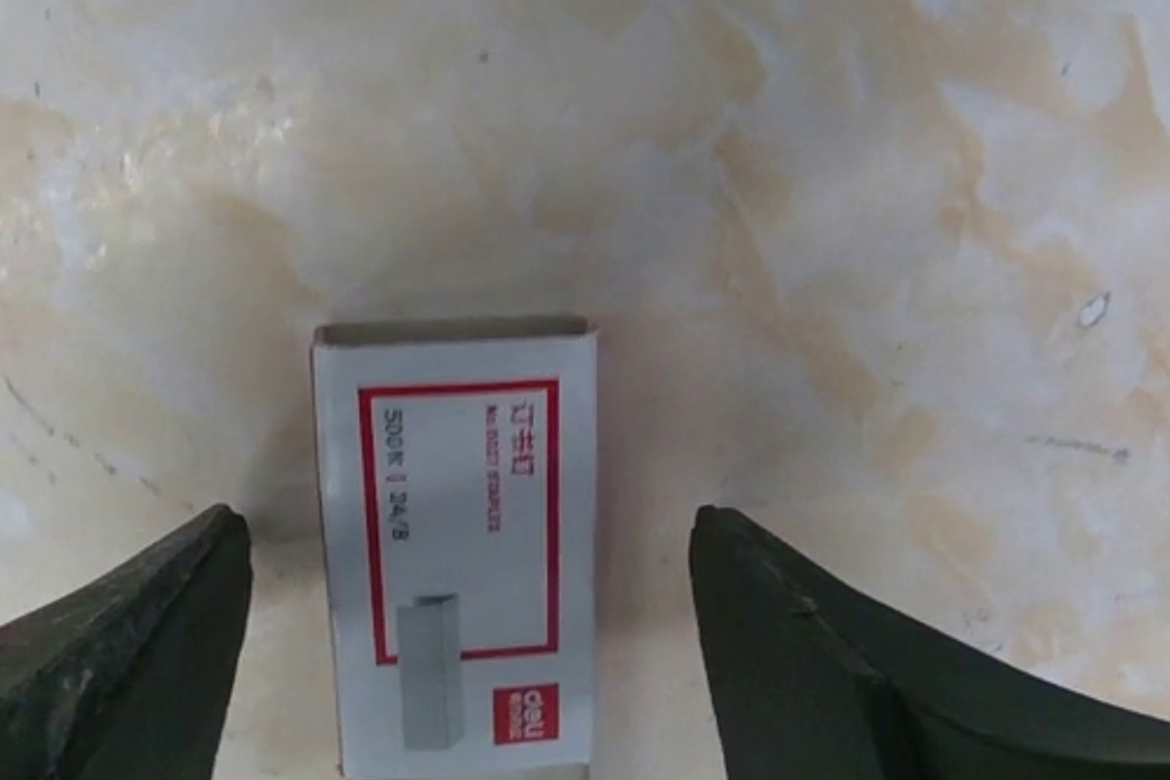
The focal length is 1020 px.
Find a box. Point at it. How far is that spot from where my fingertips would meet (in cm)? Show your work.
Where the fingertips would meet: at (476, 525), depth ≈ 14.9 cm
Box: at (456, 402), depth ≈ 13.7 cm
Forward = object depth − fingertip depth = 13.7 − 14.9 = -1.2 cm
Right of the fingertips ≈ -0.2 cm
Down from the fingertips ≈ -1.8 cm
Total distance = √(forward² + right² + down²) = √((-1.2)² + (-0.2)² + (-1.8)²) = 2.2 cm
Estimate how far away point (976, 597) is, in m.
0.166
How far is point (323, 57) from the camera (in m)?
0.135
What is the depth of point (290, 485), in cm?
15.1
